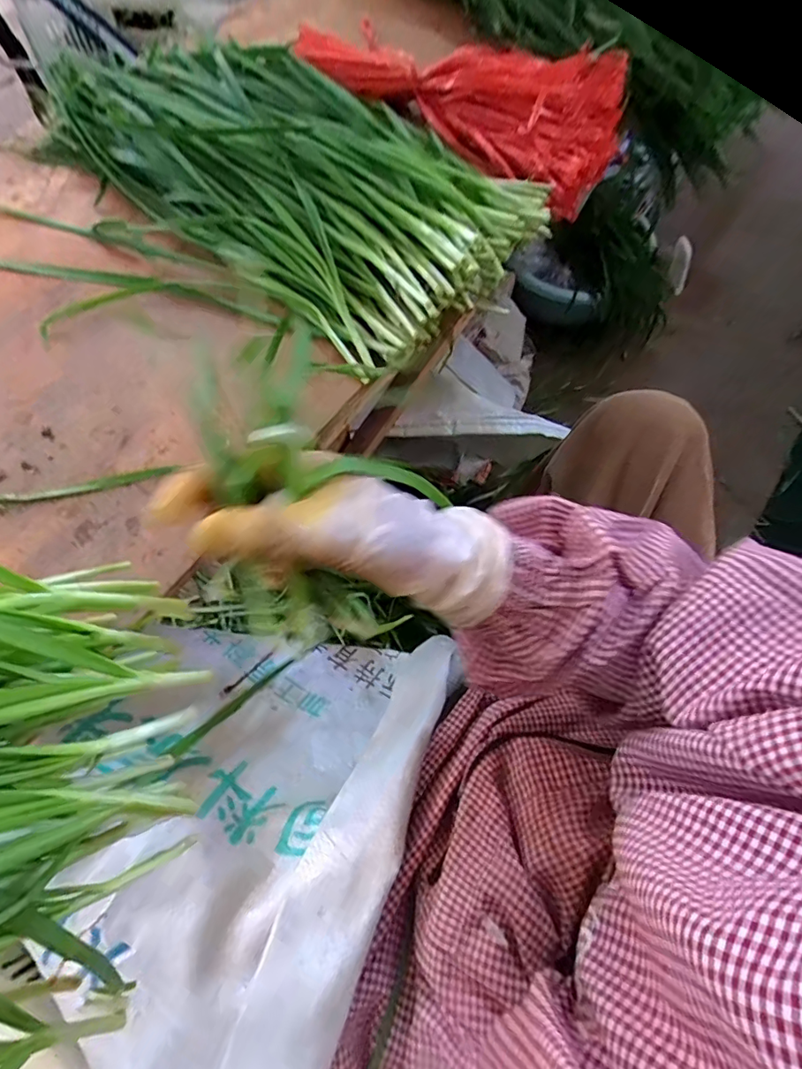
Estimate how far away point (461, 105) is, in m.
0.462
